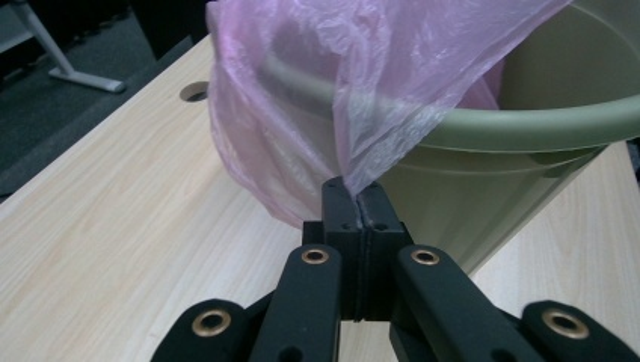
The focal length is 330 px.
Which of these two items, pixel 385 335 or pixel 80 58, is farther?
pixel 80 58

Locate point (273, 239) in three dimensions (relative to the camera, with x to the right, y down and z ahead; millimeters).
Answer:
(-42, 52, 297)

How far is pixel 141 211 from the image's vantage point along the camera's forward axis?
0.33 metres

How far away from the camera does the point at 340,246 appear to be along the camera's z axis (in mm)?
79

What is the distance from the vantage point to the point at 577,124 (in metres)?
0.08

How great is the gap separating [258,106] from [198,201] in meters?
0.25

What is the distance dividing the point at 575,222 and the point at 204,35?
175.1 centimetres

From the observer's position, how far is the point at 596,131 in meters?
0.08

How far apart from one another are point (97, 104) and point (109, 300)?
1.72m

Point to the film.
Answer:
[363,97]

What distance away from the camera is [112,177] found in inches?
14.13

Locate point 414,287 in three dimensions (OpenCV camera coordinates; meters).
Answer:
(0.018, 0.020, 0.061)

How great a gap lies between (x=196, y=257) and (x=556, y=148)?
27.7 cm

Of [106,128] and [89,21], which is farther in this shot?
[89,21]

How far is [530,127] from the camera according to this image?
0.265ft

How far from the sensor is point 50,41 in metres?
1.68

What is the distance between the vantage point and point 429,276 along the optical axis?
63 millimetres

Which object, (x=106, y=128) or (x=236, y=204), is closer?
(x=236, y=204)
